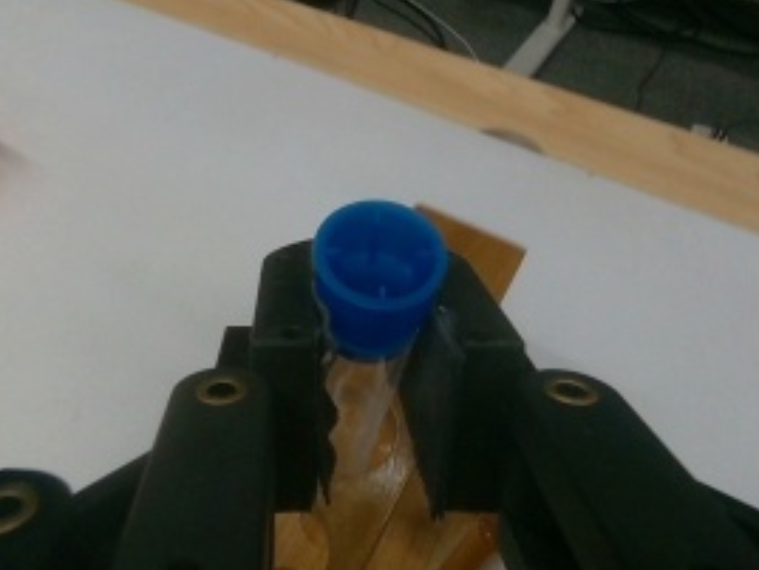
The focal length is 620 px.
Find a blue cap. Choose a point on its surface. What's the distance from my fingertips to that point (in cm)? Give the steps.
Where the fingertips would meet: at (347, 299), depth ≈ 11.2 cm
Blue cap: at (378, 242), depth ≈ 8.5 cm
Forward = object depth - fingertip depth = 8.5 - 11.2 = -2.7 cm
Right of the fingertips ≈ 0.2 cm
Down from the fingertips ≈ -0.9 cm
Straight-line distance = √(forward² + right² + down²) = √((-2.7)² + 0.2² + (-0.9)²) = 2.9 cm
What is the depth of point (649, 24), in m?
1.620
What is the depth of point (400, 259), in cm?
8.5
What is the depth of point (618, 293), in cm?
27.2
